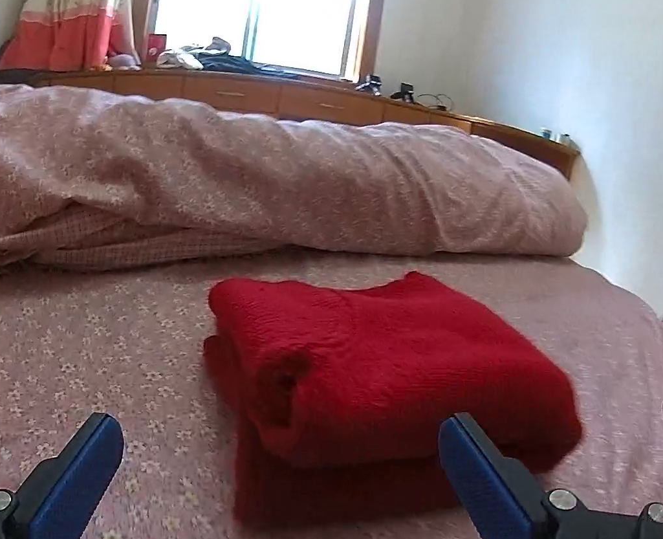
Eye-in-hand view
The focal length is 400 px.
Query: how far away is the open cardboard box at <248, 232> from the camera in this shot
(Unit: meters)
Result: Not visible
